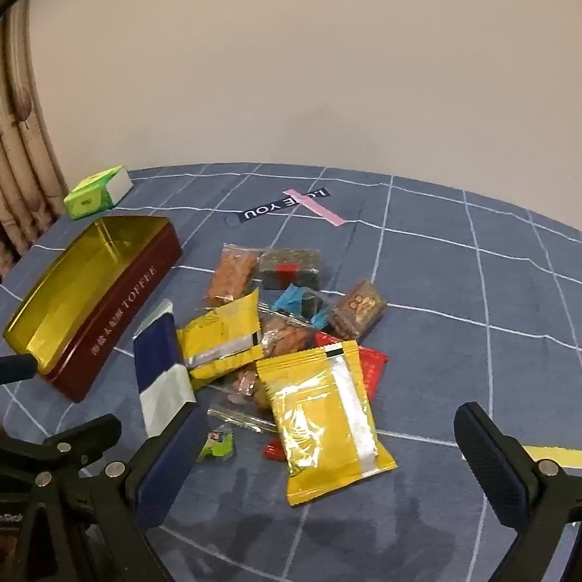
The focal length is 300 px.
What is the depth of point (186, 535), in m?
0.15
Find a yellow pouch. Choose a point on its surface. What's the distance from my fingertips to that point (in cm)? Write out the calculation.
Where the fingertips would meet: pixel (332, 401), depth ≈ 12.9 cm
Yellow pouch: pixel (317, 395), depth ≈ 19.2 cm
Ahead = object depth - fingertip depth = 19.2 - 12.9 = 6.3 cm
Right of the fingertips ≈ -1.0 cm
Down from the fingertips ≈ 1.4 cm
Total distance = √(ahead² + right² + down²) = √(6.3² + (-1.0)² + 1.4²) = 6.5 cm
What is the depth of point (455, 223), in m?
0.38
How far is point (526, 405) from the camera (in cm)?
21.6
